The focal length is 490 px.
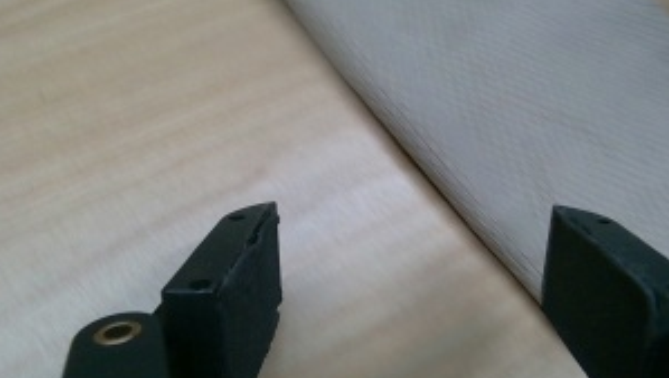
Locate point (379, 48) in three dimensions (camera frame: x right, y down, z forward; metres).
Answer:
(0.014, -0.044, 0.155)

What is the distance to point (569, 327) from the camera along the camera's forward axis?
8.3 centimetres

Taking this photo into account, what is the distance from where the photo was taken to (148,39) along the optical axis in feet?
0.483

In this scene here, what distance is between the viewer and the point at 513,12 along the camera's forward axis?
171 millimetres

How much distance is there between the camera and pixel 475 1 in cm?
17.1

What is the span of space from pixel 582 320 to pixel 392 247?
52 millimetres

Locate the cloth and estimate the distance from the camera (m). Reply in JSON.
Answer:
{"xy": [562, 79], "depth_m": 0.157}

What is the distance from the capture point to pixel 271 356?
10.6 cm

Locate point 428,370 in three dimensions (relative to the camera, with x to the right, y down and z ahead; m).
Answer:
(0.022, 0.041, 0.108)

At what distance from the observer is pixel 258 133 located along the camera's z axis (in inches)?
5.32

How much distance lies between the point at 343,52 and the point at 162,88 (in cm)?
5.4

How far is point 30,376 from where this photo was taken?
0.329 ft

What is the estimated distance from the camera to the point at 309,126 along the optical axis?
0.452 feet

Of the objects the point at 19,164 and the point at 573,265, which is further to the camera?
the point at 19,164

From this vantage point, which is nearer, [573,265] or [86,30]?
[573,265]

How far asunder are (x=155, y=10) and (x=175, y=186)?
0.063 meters

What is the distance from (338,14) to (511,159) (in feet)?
0.238

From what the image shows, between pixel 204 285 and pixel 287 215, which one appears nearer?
pixel 204 285
